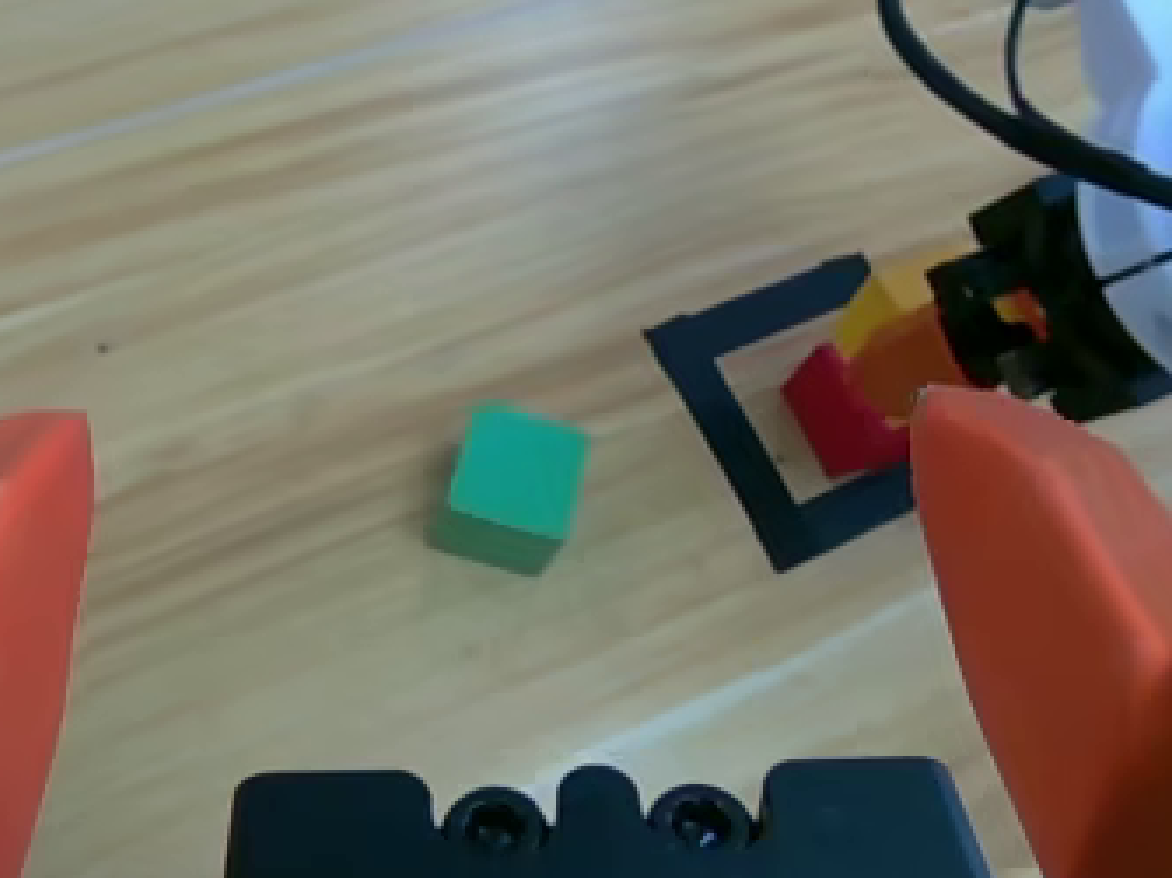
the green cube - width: 4.2 cm
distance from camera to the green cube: 44.6 cm
